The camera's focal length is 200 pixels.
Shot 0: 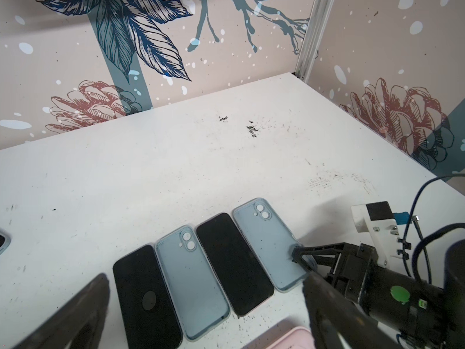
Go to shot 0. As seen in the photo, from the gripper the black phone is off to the left.
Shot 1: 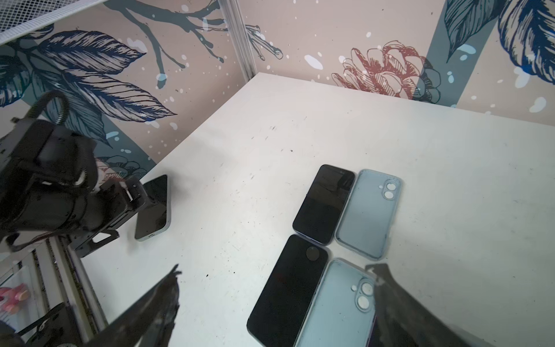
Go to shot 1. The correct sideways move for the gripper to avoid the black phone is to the right.
